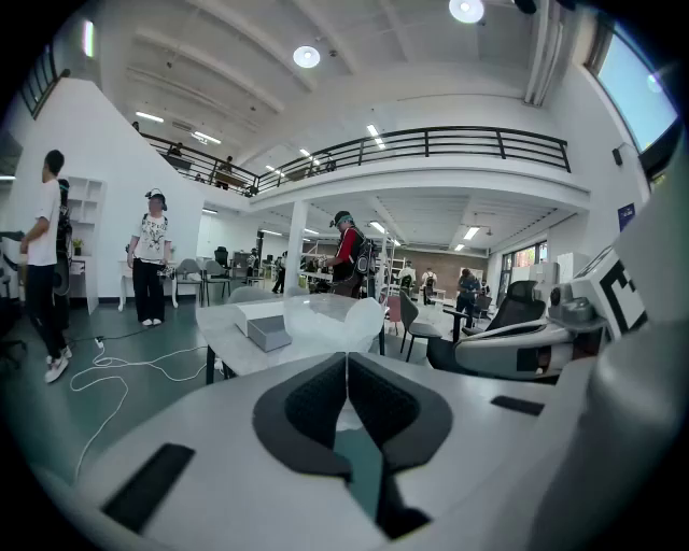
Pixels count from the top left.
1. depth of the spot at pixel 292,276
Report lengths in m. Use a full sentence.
The spot at pixel 292,276 appears at a camera distance of 3.49 meters.
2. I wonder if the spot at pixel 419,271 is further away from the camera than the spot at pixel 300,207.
yes
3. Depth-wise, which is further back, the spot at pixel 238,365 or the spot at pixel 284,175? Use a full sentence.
Given the spot at pixel 238,365 and the spot at pixel 284,175, the farther one from the lens is the spot at pixel 284,175.
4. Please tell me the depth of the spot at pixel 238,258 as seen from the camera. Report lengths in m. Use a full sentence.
The spot at pixel 238,258 has a depth from the camera of 5.05 meters.
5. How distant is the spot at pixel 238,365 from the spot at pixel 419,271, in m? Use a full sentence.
A straight line from the spot at pixel 419,271 to the spot at pixel 238,365 would be 6.57 meters long.
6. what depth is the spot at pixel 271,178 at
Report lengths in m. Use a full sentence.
The spot at pixel 271,178 lies at roughly 4.38 meters from the camera.
